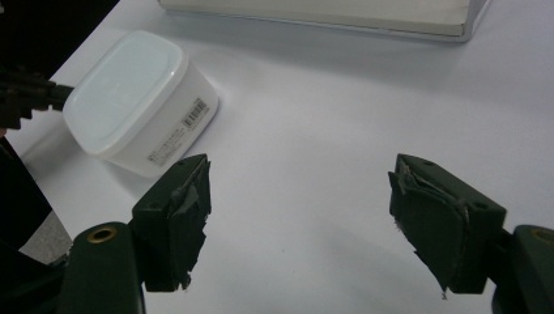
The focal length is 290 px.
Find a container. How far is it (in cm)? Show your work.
Pixel: (140, 98)
Edges: (97, 157), (186, 56)
Span in pixels = √((186 - 97)² + (157 - 56)²) = 135 px
True span ≈ 10.4 cm
Depth = focal length × true span / span in pixels = 290 × 10.4 / 135 = 22.3 cm
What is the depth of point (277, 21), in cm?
29.2
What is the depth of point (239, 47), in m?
0.303
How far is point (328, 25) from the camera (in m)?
0.256
